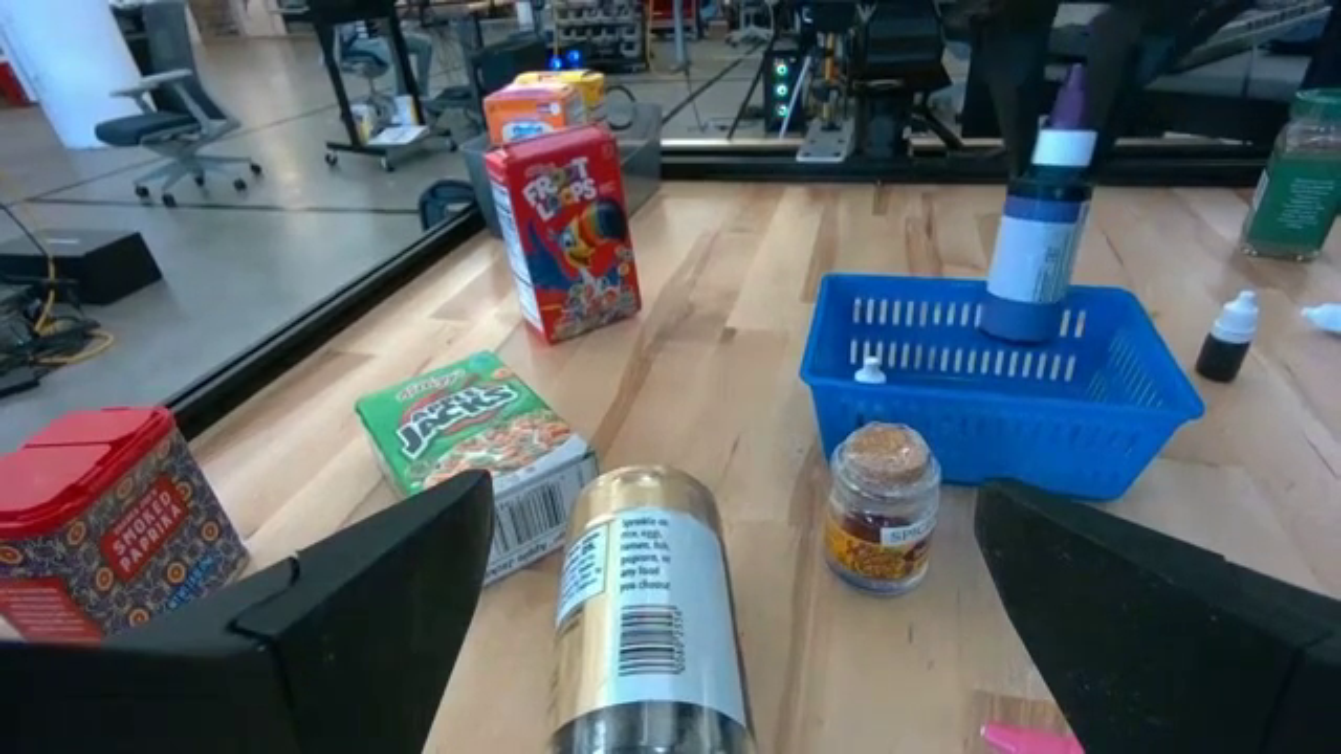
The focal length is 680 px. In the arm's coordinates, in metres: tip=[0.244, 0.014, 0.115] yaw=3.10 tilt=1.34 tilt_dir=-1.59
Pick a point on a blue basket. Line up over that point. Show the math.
Blue basket: pixel (1054, 415)
Going straight down, the gripper lands: below the picture
Offset right in the picture ≈ 0.154 m
Offset up in the picture ≈ 0.171 m
Picture right, in the arm's axes = (cos(yaw), sin(yaw)) = (cos(3.10), sin(3.10)) = (-0.999, 0.042)
Picture up, in the arm's axes = (-sin(yaw), cos(yaw)) = (-0.042, -0.999)
Move = offset right × picture right + offset up × picture up = 0.154 × (-0.999, 0.042) + 0.171 × (-0.042, -0.999) = (-0.161, -0.164) m
Target = tip + move = (0.244, 0.014) + (-0.161, -0.164) = (0.083, -0.150) m
Length of the move = √((-0.161)² + (-0.164)²) = 0.230 m
Lined up before the move (within 0.02 m)? 0.230 ≥ 0.02, so no
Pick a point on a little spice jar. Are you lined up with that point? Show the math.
Little spice jar: pixel (883, 463)
Going straight down, the gripper lands: below the picture
Offset right in the picture ≈ 0.064 m
Offset up in the picture ≈ 0.134 m
Picture right, in the arm's axes = (cos(yaw), sin(yaw)) = (cos(3.10), sin(3.10)) = (-0.999, 0.042)
Picture up, in the arm's axes = (-sin(yaw), cos(yaw)) = (-0.042, -0.999)
Move = offset right × picture right + offset up × picture up = 0.064 × (-0.999, 0.042) + 0.134 × (-0.042, -0.999) = (-0.070, -0.131) m
Target = tip + move = (0.244, 0.014) + (-0.070, -0.131) = (0.174, -0.117) m
Length of the move = √((-0.070)² + (-0.131)²) = 0.149 m
Lined up (within 0.02 m)? 0.149 ≥ 0.02, so no
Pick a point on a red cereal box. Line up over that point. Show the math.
Red cereal box: pixel (556, 181)
Going straight down, the gripper lands: below the picture
Offset right in the picture ≈ -0.099 m
Offset up in the picture ≈ 0.381 m
Picture right, in the arm's axes = (cos(yaw), sin(yaw)) = (cos(3.10), sin(3.10)) = (-0.999, 0.042)
Picture up, in the arm's axes = (-sin(yaw), cos(yaw)) = (-0.042, -0.999)
Move = offset right × picture right + offset up × picture up = -0.099 × (-0.999, 0.042) + 0.381 × (-0.042, -0.999) = (0.083, -0.385) m
Target = tip + move = (0.244, 0.014) + (0.083, -0.385) = (0.327, -0.371) m
Length of the move = √(0.083² + (-0.385)²) = 0.394 m
Lined up before the move (within 0.02 m)? 0.394 ≥ 0.02, so no
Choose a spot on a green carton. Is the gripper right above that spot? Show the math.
Green carton: pixel (457, 419)
Going straight down, the gripper lands: below the picture
Offset right in the picture ≈ -0.138 m
Offset up in the picture ≈ 0.207 m
Picture right, in the arm's axes = (cos(yaw), sin(yaw)) = (cos(3.10), sin(3.10)) = (-0.999, 0.042)
Picture up, in the arm's axes = (-sin(yaw), cos(yaw)) = (-0.042, -0.999)
Move = offset right × picture right + offset up × picture up = -0.138 × (-0.999, 0.042) + 0.207 × (-0.042, -0.999) = (0.129, -0.213) m
Target = tip + move = (0.244, 0.014) + (0.129, -0.213) = (0.373, -0.199) m
Length of the move = √(0.129² + (-0.213)²) = 0.249 m
Lined up (within 0.02 m)? 0.249 ≥ 0.02, so no
